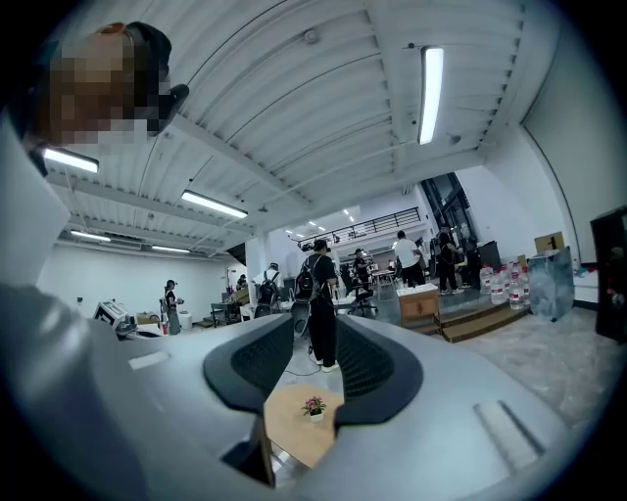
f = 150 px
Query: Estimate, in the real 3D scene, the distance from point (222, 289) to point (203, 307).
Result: around 3.5 feet
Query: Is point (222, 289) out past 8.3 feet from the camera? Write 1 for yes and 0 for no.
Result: 1
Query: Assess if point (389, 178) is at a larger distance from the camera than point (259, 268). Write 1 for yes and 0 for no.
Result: 0
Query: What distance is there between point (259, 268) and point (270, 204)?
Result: around 6.4 feet
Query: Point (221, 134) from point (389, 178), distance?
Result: around 9.1 feet
